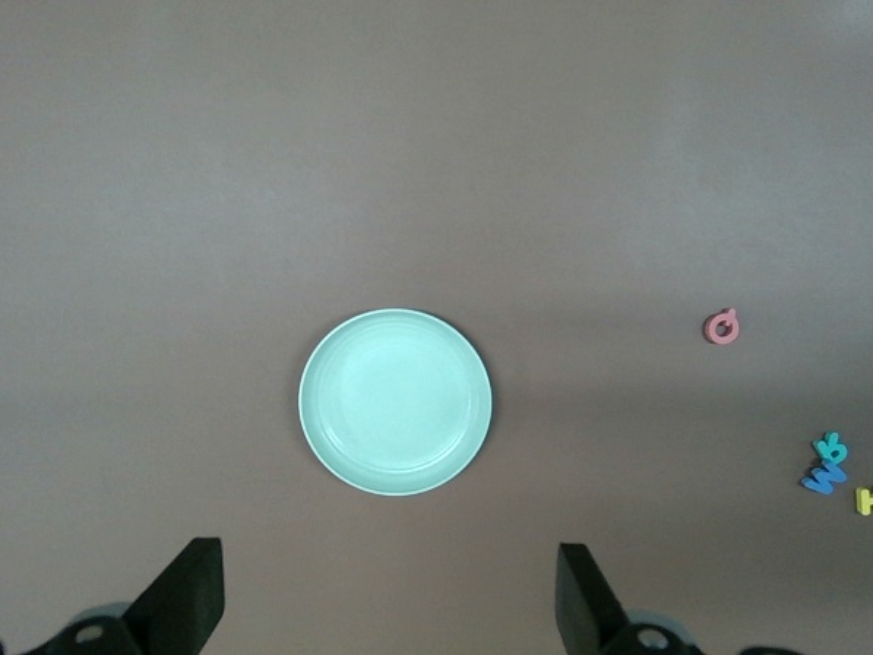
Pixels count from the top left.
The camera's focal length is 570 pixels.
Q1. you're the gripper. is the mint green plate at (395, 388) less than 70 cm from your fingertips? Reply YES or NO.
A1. YES.

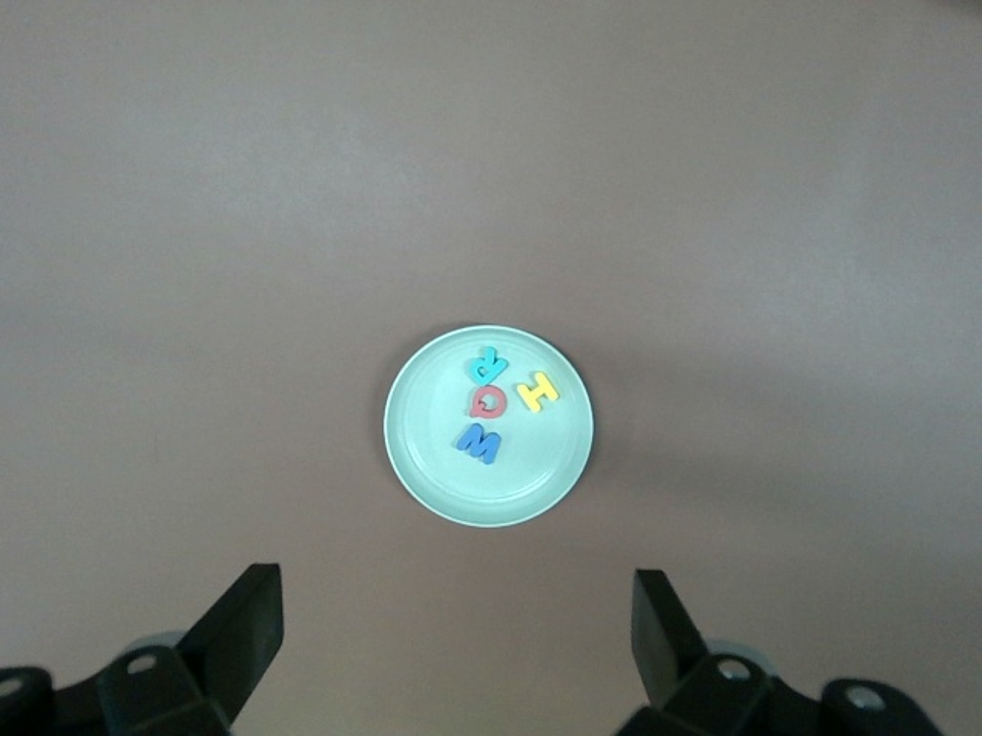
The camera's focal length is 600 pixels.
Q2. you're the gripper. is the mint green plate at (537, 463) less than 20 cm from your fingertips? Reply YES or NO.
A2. NO.

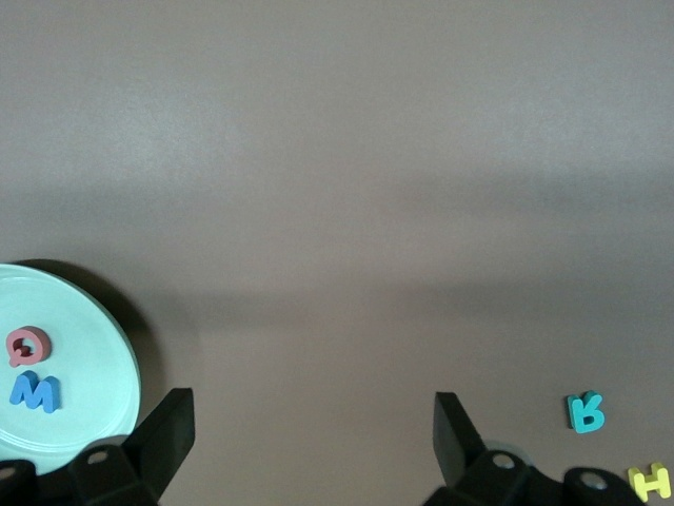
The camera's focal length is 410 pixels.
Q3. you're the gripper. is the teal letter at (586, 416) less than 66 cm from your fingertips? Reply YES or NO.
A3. YES.

